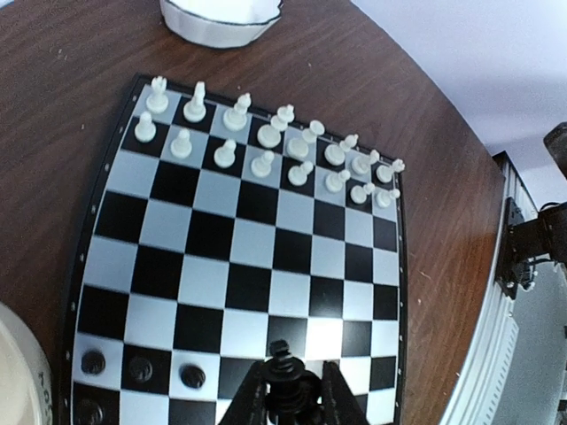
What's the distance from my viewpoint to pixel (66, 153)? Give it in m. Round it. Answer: around 0.18 m
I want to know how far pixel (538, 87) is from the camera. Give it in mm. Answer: around 383 mm
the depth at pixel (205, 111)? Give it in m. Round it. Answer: around 0.22 m
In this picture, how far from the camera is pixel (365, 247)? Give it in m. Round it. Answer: around 0.26 m
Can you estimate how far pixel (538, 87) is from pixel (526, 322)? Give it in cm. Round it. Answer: around 43 cm
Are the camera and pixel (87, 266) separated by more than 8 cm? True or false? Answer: true
